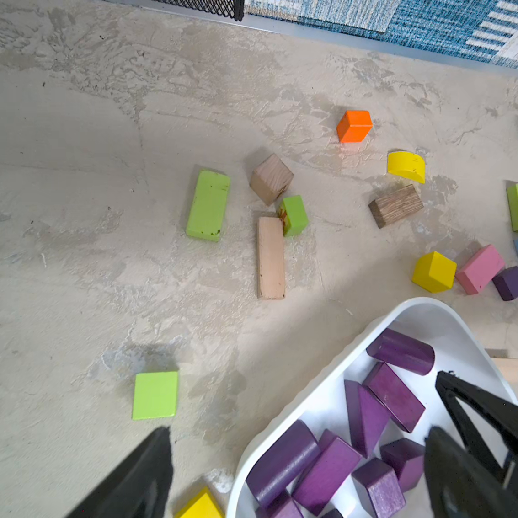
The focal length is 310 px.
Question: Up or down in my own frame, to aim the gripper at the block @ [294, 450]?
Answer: down

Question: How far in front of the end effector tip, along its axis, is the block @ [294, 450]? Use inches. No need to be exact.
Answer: 4 in

